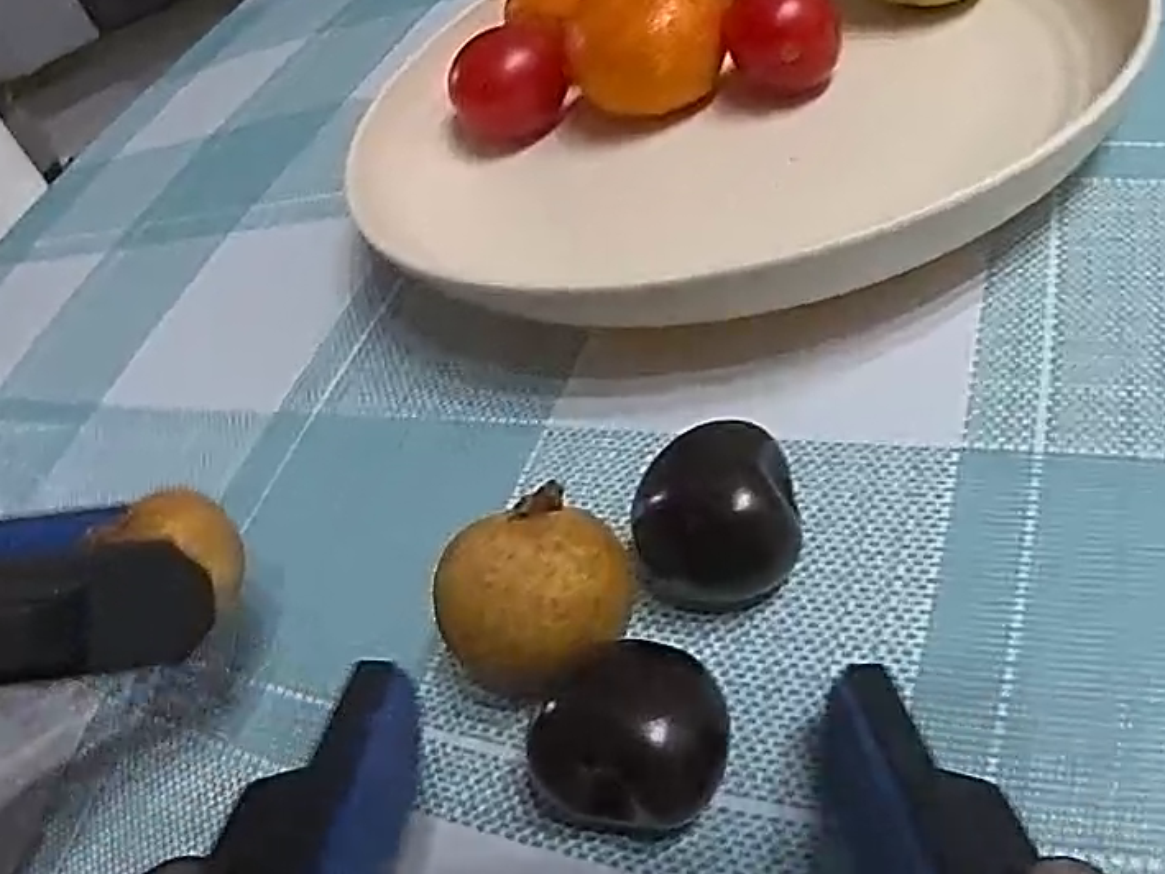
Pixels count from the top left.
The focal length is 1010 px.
In camera coordinates, the cream plate has a depth of 159 mm.
The estimated width of the dark plum is 26 mm.
The distance between the lens and the dark plum is 125 mm.
The straight-line distance between the dark plum near (x=628, y=733) and the cream plate near (x=981, y=199) is 104 mm.
